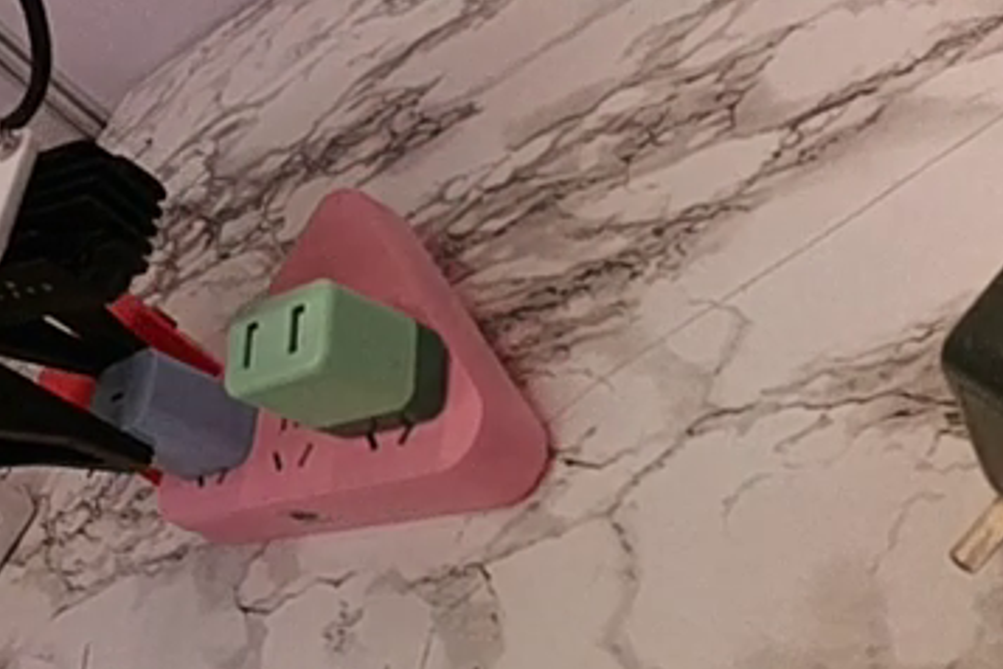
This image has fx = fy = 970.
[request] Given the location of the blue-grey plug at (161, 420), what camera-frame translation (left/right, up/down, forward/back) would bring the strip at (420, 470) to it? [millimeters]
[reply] left 81 mm / up 13 mm / forward 31 mm
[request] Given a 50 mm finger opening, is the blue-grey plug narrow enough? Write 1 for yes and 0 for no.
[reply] 1
